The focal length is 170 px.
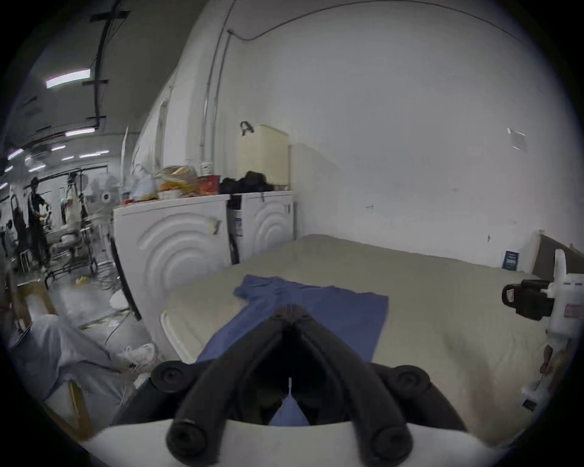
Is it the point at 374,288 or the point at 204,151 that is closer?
the point at 374,288

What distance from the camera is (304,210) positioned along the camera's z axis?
4.877 feet

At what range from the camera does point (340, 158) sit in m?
1.212

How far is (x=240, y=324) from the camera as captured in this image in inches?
16.43

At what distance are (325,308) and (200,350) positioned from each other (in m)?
0.366

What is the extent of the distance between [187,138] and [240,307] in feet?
5.293

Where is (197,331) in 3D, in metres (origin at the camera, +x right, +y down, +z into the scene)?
(-0.261, 0.268, 0.381)

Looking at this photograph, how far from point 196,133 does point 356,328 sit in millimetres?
1907

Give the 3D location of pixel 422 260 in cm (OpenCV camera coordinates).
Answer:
(78.4, 15.9, 84.4)

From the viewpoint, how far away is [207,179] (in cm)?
76.6

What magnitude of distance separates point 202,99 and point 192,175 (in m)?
1.159

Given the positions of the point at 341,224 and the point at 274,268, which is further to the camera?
the point at 341,224

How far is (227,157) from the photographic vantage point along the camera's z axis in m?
1.656

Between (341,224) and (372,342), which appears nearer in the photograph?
(372,342)

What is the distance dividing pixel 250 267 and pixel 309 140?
1.143 metres

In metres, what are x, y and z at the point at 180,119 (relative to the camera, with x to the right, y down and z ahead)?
(-1.136, -1.163, 1.255)

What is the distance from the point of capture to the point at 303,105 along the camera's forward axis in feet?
4.142

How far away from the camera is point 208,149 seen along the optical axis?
148.0 centimetres

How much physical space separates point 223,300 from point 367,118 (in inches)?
56.09

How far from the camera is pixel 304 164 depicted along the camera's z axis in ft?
4.579

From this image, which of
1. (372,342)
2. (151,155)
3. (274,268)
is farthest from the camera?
(151,155)

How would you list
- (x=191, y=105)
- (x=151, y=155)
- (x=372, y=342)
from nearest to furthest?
(x=372, y=342) → (x=191, y=105) → (x=151, y=155)

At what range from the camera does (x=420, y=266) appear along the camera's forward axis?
0.771 meters
